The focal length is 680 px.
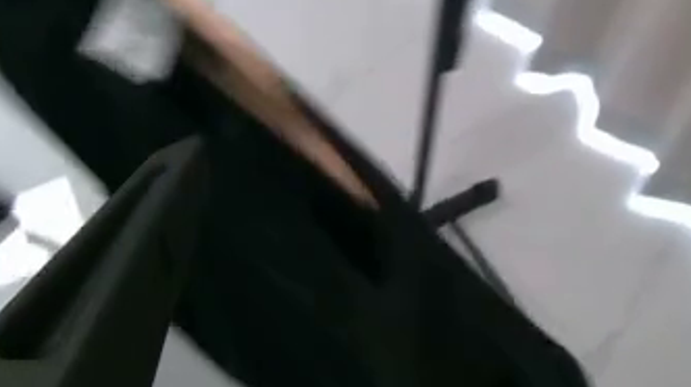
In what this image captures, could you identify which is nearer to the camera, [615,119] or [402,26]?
[615,119]

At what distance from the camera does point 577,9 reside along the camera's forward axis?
1.29 m

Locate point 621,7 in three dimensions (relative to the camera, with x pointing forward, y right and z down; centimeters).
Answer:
(118.6, 50.9, -34.5)

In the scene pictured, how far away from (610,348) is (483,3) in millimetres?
823

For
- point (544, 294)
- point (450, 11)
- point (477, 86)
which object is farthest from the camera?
point (477, 86)

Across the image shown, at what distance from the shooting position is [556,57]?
137.9cm

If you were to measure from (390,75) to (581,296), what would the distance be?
0.62 meters

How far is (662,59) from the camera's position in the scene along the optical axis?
1126 millimetres

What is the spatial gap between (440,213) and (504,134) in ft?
0.82

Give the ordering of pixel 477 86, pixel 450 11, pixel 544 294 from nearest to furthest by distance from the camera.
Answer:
pixel 450 11, pixel 544 294, pixel 477 86

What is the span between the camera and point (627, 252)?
1.22 meters

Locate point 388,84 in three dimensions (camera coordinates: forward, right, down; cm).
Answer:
(145.0, 9.3, -23.8)

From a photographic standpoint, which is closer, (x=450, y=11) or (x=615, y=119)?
(x=450, y=11)

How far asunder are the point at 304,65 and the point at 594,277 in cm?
75.4

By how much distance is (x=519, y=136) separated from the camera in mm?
1363

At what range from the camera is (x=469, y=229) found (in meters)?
1.26

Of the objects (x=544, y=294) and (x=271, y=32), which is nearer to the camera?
(x=544, y=294)

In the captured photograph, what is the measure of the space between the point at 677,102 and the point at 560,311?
1.391 feet

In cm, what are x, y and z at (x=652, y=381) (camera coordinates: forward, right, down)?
(108.6, 51.3, 31.6)

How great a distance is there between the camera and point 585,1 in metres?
1.26

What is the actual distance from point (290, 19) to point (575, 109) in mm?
676

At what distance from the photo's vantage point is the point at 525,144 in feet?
4.44

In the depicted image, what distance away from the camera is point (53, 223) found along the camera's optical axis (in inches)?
50.11
